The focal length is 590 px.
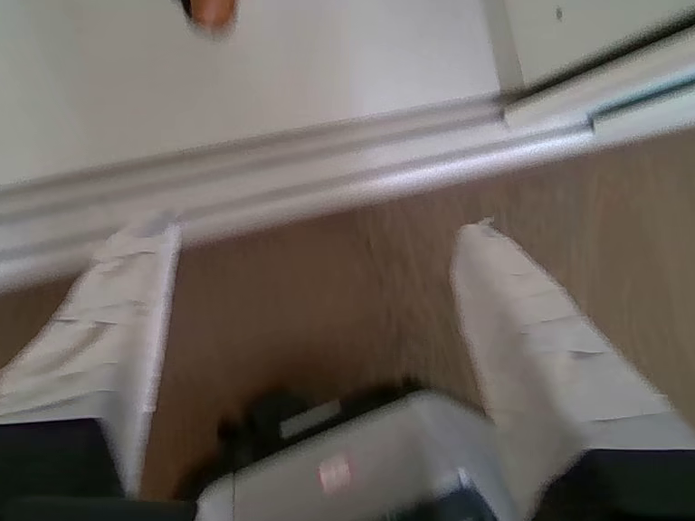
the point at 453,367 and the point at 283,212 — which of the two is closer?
the point at 283,212

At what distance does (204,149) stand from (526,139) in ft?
1.70

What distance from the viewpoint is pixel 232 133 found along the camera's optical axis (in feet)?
2.36

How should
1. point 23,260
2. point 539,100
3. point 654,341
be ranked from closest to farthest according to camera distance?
point 23,260 → point 539,100 → point 654,341

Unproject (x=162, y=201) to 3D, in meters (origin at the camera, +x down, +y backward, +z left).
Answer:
(-0.071, -0.683, 0.223)

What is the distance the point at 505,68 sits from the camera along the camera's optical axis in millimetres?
836

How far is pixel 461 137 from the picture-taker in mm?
899

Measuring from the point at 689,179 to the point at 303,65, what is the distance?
0.85 meters

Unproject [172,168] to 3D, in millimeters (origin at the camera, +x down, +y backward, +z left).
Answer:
(-111, -687, 212)

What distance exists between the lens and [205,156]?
706 millimetres

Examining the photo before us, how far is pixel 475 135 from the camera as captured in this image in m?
0.90

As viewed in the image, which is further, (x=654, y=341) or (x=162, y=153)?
(x=654, y=341)

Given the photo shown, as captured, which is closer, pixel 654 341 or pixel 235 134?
pixel 235 134

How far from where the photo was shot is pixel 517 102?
0.82m

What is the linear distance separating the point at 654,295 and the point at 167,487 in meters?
0.93

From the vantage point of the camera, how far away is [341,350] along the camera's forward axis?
896mm

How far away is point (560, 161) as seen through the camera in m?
1.09

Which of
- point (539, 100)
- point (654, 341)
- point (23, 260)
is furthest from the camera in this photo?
point (654, 341)

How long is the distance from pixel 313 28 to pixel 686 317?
0.90 metres

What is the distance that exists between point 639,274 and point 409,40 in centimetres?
63.8

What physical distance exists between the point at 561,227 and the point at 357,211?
0.39 metres

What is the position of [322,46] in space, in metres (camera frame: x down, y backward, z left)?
(-0.283, -0.780, 0.035)

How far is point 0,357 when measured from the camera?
67.0 centimetres
